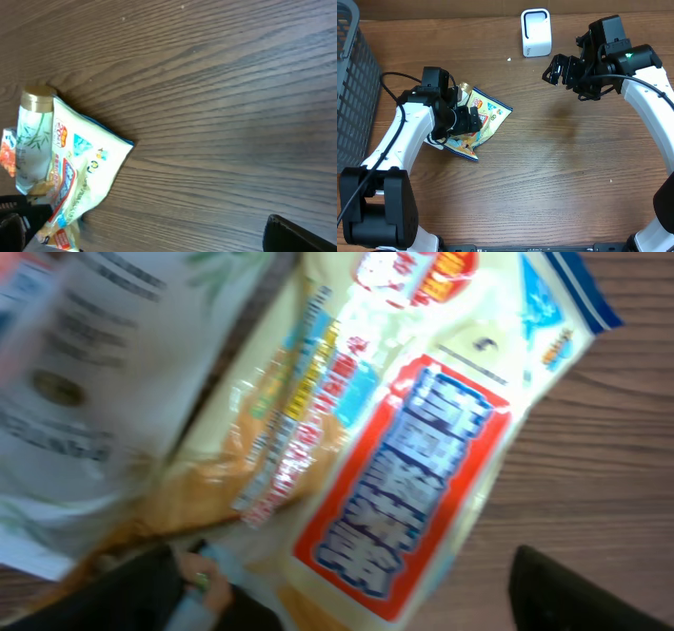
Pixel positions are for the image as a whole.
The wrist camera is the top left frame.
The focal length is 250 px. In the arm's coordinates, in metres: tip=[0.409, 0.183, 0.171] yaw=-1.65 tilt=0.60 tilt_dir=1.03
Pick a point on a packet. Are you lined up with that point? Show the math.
Packet: pixel (83, 172)
Going straight down, the gripper lands at: (238, 145)
Offset right in the picture: about -0.180 m
Offset up in the picture: about -0.050 m
Picture right, in the arm's axes = (cos(yaw), sin(yaw)) = (cos(-1.65), sin(-1.65)) = (-0.079, -0.997)
Picture up, in the arm's axes = (-sin(yaw), cos(yaw)) = (0.997, -0.079)
Move = offset right * picture right + offset up * picture up = -0.180 * (-0.079, -0.997) + (-0.050) * (0.997, -0.079) = (-0.036, 0.183) m
Target = tip + move = (0.409, 0.183) + (-0.036, 0.183) = (0.373, 0.366) m
Distance to move = sqrt((-0.036)^2 + 0.183^2) = 0.187 m
Lined up (within 0.02 m)? 0.187 >= 0.02, so no
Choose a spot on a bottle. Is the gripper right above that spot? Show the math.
Bottle: pixel (35, 133)
Going straight down, the gripper lands at: (238, 145)
Offset right in the picture: about -0.274 m
Offset up in the picture: about -0.008 m (measured parallel to the ground, though from here the point appears above the landing spot)
Picture right, in the arm's axes = (cos(yaw), sin(yaw)) = (cos(-1.65), sin(-1.65)) = (-0.079, -0.997)
Picture up, in the arm's axes = (-sin(yaw), cos(yaw)) = (0.997, -0.079)
Move = offset right * picture right + offset up * picture up = -0.274 * (-0.079, -0.997) + (-0.008) * (0.997, -0.079) = (0.014, 0.274) m
Target = tip + move = (0.409, 0.183) + (0.014, 0.274) = (0.423, 0.457) m
Distance to move = sqrt(0.014^2 + 0.274^2) = 0.274 m
Lined up (within 0.02 m)? 0.274 >= 0.02, so no
